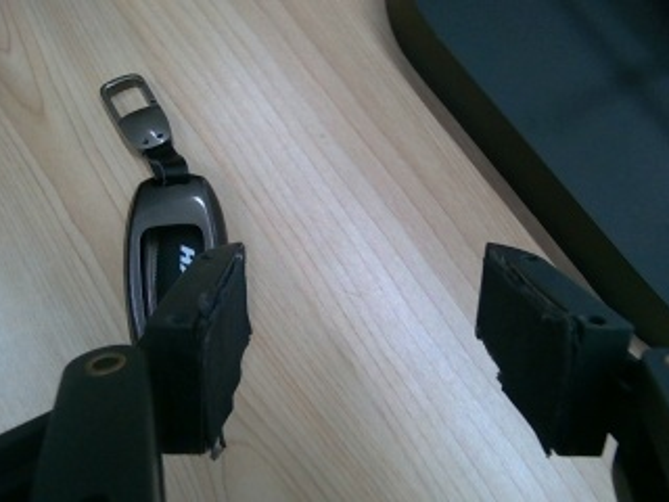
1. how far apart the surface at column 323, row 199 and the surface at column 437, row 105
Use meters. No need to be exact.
0.08 m
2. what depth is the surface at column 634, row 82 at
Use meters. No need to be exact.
0.24 m
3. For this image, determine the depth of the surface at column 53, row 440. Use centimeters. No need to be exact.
5 cm
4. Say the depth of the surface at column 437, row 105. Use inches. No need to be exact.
9 in
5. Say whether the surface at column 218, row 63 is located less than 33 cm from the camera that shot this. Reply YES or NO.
YES
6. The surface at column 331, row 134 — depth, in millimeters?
217 mm
